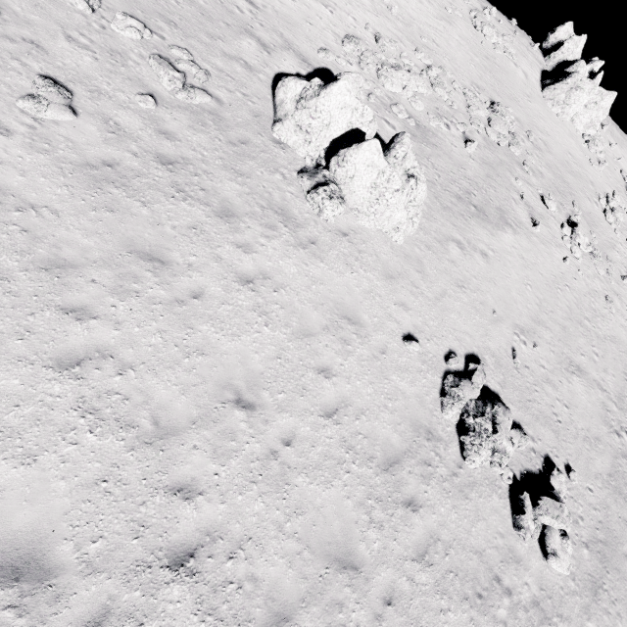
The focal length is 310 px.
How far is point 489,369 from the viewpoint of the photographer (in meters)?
12.1

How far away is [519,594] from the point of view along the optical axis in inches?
351

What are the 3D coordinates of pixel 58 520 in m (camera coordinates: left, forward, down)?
(4.16, 5.11, 3.37)

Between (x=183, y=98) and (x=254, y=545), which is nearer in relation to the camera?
(x=254, y=545)

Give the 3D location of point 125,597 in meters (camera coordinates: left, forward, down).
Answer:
(3.06, 5.11, 4.62)

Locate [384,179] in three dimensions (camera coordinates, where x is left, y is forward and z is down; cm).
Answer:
(-236, 1044, -445)

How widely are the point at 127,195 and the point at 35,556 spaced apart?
7456mm

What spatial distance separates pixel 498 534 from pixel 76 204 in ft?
47.3

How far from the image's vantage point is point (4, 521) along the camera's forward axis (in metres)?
4.83

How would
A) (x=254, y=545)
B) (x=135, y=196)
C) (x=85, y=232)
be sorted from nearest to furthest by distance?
(x=254, y=545) < (x=85, y=232) < (x=135, y=196)

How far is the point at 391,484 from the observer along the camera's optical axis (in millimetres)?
8289

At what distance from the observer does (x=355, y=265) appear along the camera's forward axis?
10703 mm

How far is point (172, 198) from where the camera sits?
8531 millimetres

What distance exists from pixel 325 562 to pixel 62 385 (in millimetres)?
6445

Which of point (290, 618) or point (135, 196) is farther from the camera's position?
point (135, 196)

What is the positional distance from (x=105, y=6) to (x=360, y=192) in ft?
33.3

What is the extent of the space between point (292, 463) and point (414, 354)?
5546 millimetres

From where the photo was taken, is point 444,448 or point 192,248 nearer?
point 192,248

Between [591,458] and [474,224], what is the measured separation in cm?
1137

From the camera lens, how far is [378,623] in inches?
268

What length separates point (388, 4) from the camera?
1994cm

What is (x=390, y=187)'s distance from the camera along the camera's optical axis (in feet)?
34.5

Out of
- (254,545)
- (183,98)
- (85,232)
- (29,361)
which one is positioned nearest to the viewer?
(29,361)
